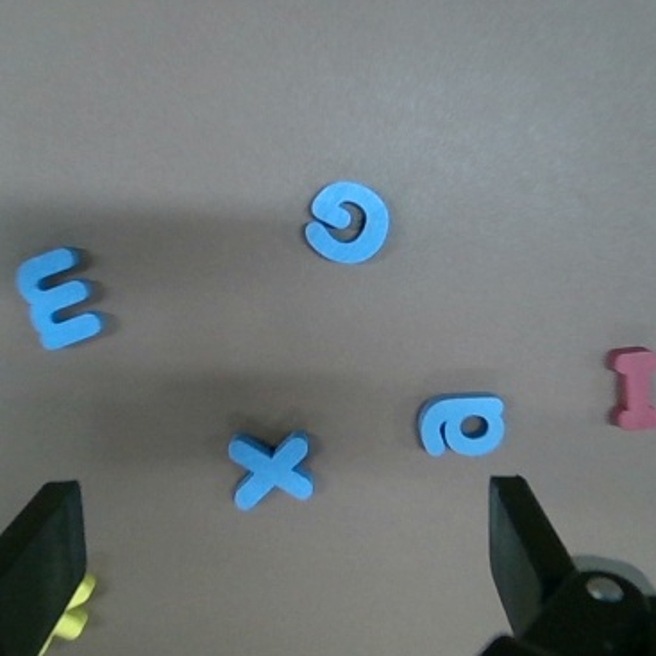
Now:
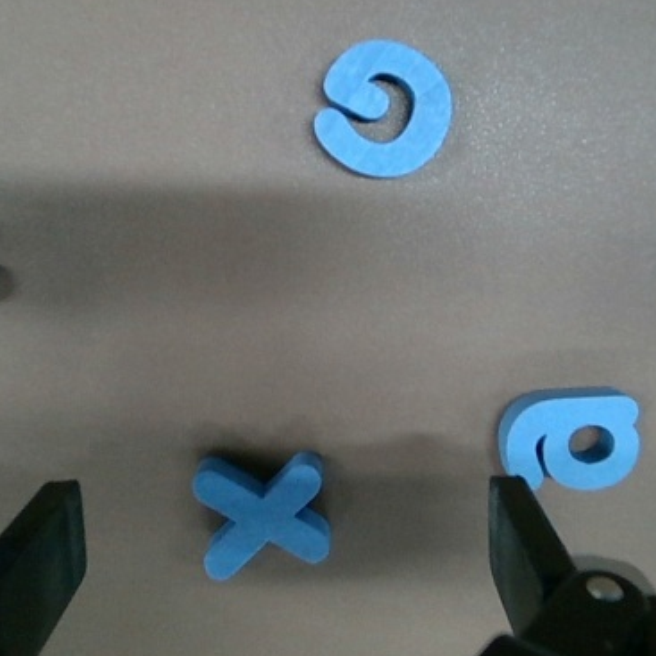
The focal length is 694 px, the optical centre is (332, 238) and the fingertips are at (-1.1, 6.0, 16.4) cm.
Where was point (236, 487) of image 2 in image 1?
[255, 451]
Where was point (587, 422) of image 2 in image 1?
[472, 413]
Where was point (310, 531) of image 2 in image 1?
[300, 479]
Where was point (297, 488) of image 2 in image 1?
[293, 452]
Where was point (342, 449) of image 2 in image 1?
[321, 428]
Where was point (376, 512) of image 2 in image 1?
[342, 467]
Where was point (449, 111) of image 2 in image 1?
[387, 224]
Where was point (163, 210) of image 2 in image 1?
[212, 280]
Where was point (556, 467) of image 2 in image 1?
[453, 441]
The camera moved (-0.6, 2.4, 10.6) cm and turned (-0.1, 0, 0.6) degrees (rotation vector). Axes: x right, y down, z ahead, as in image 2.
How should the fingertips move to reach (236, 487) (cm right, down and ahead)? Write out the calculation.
Match in image 1: (255, 451)
Lens distortion: small, but the point shifts too little to triangulate reliably
Depth ≈ 16.6 cm
Right of the camera = (x − centre x) × depth ÷ focal length = (236 − 332) × 16.6 ÷ 694 = -2.3 cm
Down from the camera = (y − centre y) × depth ÷ focal length = (487 − 238) × 16.6 ÷ 694 = 6.0 cm
Offset = (right, down, depth) − fingertips = (-2.3, 6.0, 16.6) − (-1.1, 6.0, 16.4) = (-1.2, 0.0, 0.2) cm
Between the fingers? yes
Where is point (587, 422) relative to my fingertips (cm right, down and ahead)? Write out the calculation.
Match in image 1: (472, 413)
Lens distortion: small
Corrected for the turn = (472, 413) rotated by (0.1, 0, -0.6) degrees = (474, 410)
Parallax in x = 474 − 587 = -113 px
Pixels from centre = 474 − 332 = 142 px
Depth = (focal length × move right − pixels from centre × move ahead) ÷ parallax = (694 × (-0.6) − 142 × 10.6) ÷ (-113) = (-416.4 − 1505.2) ÷ (-113) = -1921.6 ÷ (-113) = 17.0 cm
Right of the camera = (x − centre x) × depth ÷ focal length = (587 − 332) × 17.0 ÷ 694 = 6.2 cm
Down from the camera = (y − centre y) × depth ÷ focal length = (422 − 238) × 17.0 ÷ 694 = 4.5 cm
Offset = (right, down, depth) − fingertips = (6.2, 4.5, 17.0) − (-1.1, 6.0, 16.4) = (7.3, -1.5, 0.6) cm
Between the fingers? no
